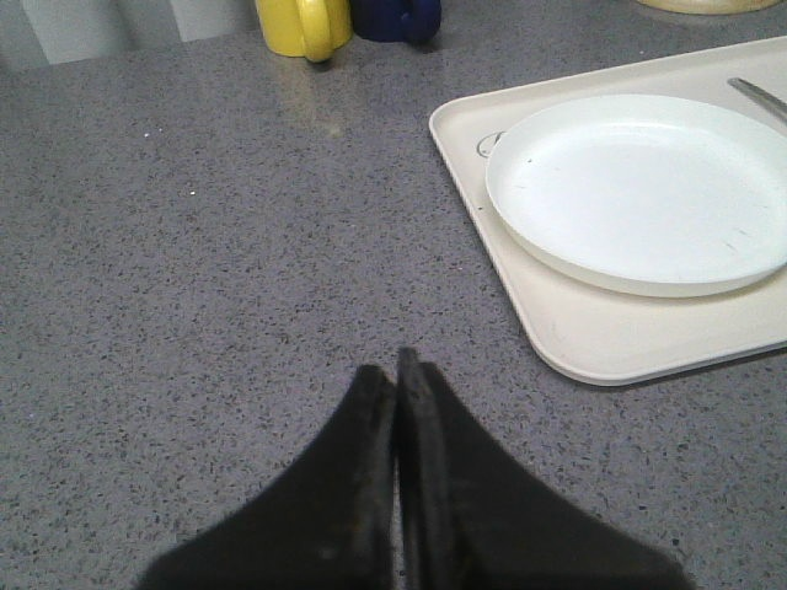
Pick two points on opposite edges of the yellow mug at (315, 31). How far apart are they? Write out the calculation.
Physical span ≈ 8.5 cm
Edge pixels: (262, 31), (352, 31)
Span in the image = 352 - 262 = 90 px
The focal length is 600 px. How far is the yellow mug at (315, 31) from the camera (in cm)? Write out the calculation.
Depth = focal length · physical span / span in the image = 600 · 8.5 / 90 = 56.7 cm
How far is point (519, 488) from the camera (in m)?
0.07
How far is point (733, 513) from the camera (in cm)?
23.1
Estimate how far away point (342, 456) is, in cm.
8.3
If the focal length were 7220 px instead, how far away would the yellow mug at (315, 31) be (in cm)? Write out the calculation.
Depth = focal length · physical span / span in the image = 7220 · 8.5 / 90 = 681.9 cm
